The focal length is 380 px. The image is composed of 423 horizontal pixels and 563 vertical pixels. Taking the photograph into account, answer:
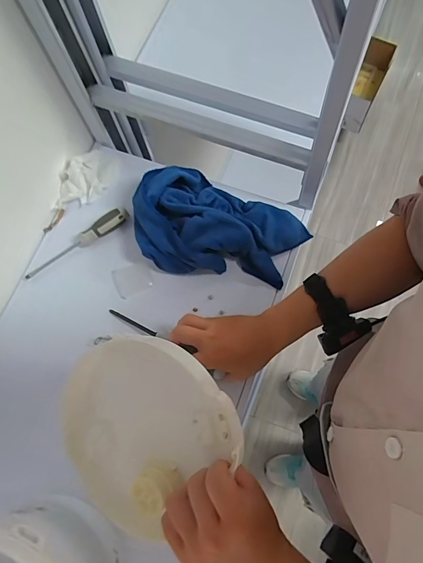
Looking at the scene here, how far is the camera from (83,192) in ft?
2.224

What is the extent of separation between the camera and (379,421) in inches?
11.57

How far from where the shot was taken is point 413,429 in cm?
24.9

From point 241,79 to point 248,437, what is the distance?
1191 millimetres

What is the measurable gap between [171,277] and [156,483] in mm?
327

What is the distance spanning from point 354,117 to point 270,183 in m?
0.869

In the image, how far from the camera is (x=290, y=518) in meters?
1.220

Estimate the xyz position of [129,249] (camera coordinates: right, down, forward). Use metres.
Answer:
(-0.130, -0.049, 0.651)

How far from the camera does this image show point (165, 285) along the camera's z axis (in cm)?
62.4

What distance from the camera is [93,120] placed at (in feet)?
2.233

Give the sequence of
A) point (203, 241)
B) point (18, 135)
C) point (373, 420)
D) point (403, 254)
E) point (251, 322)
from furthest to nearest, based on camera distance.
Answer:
point (18, 135) → point (203, 241) → point (251, 322) → point (403, 254) → point (373, 420)

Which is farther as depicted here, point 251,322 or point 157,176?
point 157,176

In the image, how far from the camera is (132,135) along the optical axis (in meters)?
0.785

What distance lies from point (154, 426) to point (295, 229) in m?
0.376

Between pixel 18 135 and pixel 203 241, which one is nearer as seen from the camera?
pixel 203 241

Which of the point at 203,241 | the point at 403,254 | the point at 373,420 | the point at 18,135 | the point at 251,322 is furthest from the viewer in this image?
the point at 18,135

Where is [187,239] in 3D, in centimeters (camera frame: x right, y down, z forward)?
(-3.2, -6.0, 57.7)

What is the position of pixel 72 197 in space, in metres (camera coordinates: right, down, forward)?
(-0.227, -0.137, 0.680)

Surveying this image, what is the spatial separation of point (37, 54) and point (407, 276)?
22.50 inches

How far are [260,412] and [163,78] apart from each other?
3.902ft

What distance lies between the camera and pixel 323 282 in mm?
468

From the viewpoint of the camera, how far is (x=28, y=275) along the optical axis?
0.645 meters
